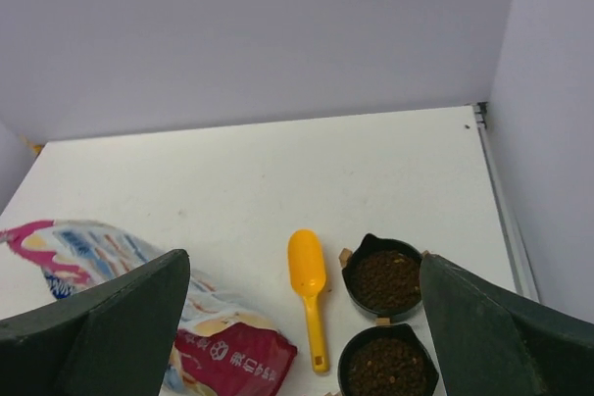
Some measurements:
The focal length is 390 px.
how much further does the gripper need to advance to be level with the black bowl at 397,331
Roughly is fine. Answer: about 0.14 metres
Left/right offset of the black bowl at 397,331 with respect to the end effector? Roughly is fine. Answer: right by 0.12 metres
